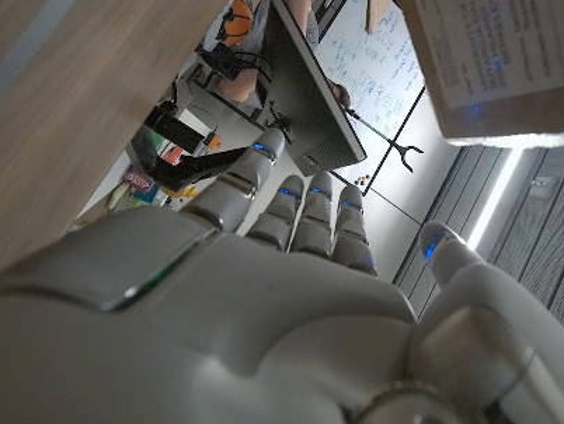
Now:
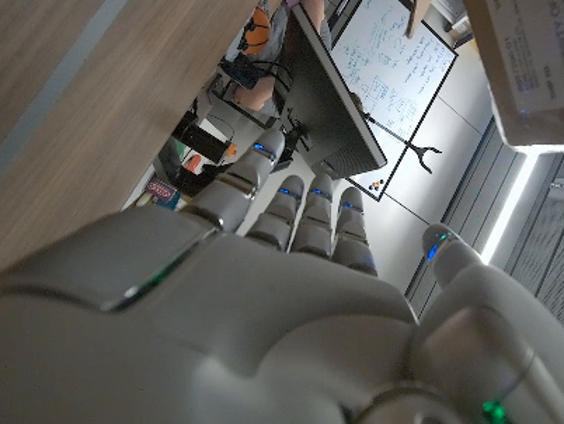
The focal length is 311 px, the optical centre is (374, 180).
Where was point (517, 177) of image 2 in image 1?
[499, 176]
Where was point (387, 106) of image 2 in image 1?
[374, 101]
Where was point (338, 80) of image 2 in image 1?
[318, 73]
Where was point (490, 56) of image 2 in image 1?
[423, 54]
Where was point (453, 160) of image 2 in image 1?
[438, 159]
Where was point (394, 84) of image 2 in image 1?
[382, 80]
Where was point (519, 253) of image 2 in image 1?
[499, 251]
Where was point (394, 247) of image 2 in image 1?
[381, 243]
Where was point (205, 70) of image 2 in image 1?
[178, 59]
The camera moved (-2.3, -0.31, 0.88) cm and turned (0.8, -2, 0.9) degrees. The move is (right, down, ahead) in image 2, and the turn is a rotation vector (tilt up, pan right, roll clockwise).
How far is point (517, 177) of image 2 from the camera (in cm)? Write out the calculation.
Match in image 1: (499, 176)
Lens distortion: small
Corrected for the turn = (499, 176) rotated by (-0.8, 2, -0.9) degrees = (512, 178)
Parallax in x = 512 − 517 = -5 px, too small to triangulate
Depth ≈ 204.5 cm
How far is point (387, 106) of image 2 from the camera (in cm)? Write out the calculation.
Match in image 1: (374, 101)
Lens distortion: small, but non-square pixels can throw off triangulation
Depth ≈ 216.3 cm
